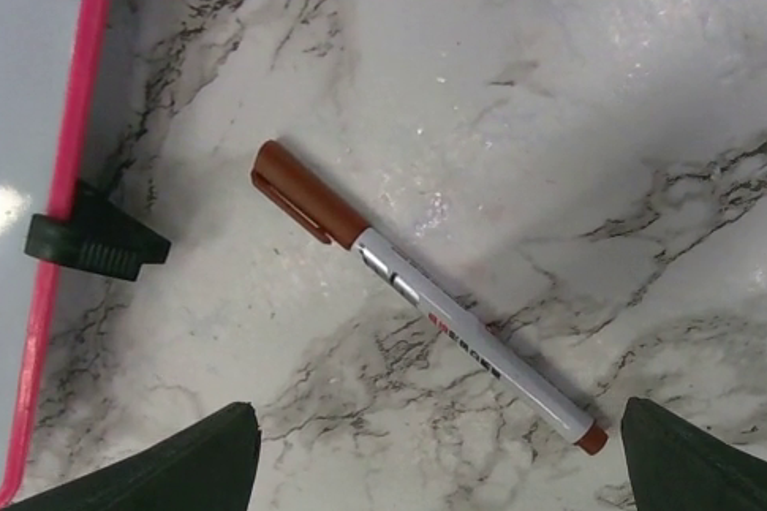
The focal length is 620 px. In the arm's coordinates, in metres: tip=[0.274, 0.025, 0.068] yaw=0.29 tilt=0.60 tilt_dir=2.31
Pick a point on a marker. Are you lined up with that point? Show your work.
Marker: pixel (290, 184)
Going straight down, the gripper lands at: (490, 346)
Error right in the picture ≈ -0.063 m
Error up in the picture ≈ 0.049 m
Picture right, in the arm's axes = (cos(yaw), sin(yaw)) = (cos(0.29), sin(0.29)) = (0.958, 0.286)
Picture up, in the arm's axes = (-sin(yaw), cos(yaw)) = (-0.286, 0.958)
Move = error right × picture right + error up × picture up = -0.063 × (0.958, 0.286) + 0.049 × (-0.286, 0.958) = (-0.074, 0.029) m
Target = tip + move = (0.274, 0.025) + (-0.074, 0.029) = (0.200, 0.054) m
Distance to move = √((-0.074)² + 0.029²) = 0.079 m
Lined up (within 0.02 m)? 0.079 ≥ 0.02, so no
